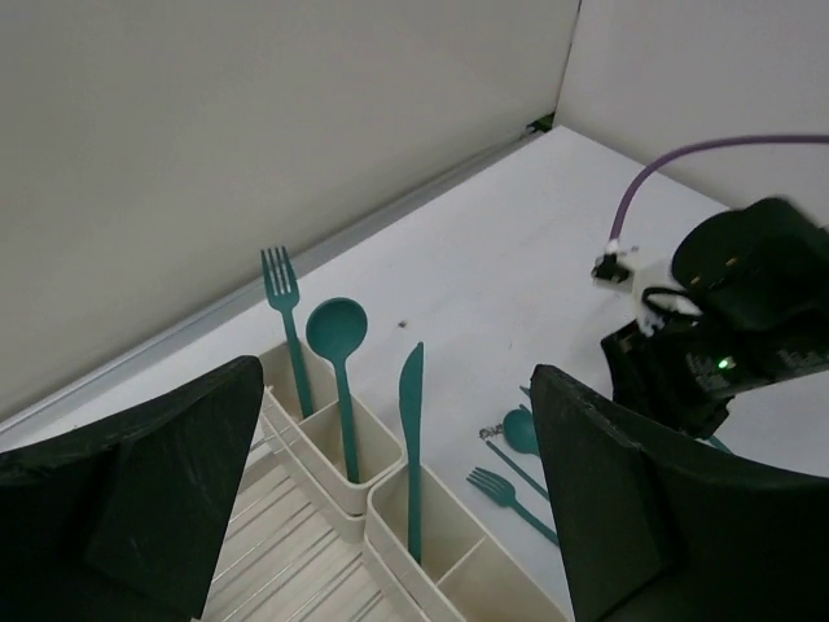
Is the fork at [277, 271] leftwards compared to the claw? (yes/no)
yes

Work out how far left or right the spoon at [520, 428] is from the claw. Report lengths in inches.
Should be 4.4 in right.

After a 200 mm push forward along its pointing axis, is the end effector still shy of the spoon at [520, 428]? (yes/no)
no

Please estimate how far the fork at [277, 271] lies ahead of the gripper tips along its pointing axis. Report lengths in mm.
170 mm along the approach axis.

